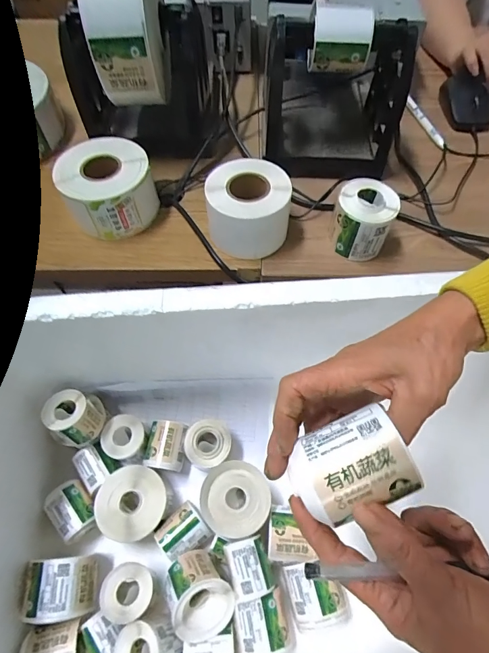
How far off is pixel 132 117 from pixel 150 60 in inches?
4.36

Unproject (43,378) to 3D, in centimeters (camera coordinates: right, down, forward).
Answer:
(-26.4, 6.9, 49.4)

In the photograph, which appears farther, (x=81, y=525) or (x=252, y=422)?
(x=252, y=422)

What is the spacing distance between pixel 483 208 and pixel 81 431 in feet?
1.864

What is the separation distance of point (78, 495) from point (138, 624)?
169 mm

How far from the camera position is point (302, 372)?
0.238 metres

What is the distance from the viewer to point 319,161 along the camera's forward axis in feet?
1.520

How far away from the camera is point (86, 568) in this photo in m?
0.450

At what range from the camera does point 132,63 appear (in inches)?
14.43

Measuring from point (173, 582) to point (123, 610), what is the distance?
0.212 feet

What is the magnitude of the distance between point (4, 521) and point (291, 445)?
55.4 centimetres

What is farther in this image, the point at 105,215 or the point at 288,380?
the point at 105,215

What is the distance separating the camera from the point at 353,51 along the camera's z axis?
1.228 ft

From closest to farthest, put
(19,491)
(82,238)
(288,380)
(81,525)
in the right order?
(288,380)
(82,238)
(81,525)
(19,491)

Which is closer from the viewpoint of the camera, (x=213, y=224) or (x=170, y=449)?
(x=213, y=224)

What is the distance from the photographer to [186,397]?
595 millimetres

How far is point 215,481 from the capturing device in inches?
19.79

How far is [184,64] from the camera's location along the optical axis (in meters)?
0.424

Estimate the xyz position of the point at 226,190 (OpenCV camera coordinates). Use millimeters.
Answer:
(-18, -135, 375)

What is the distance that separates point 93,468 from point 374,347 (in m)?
0.437

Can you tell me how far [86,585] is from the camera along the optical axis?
0.445m

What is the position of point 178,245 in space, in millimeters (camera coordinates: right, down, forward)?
(-74, -91, 425)

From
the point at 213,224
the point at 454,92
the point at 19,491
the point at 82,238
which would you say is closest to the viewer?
the point at 213,224
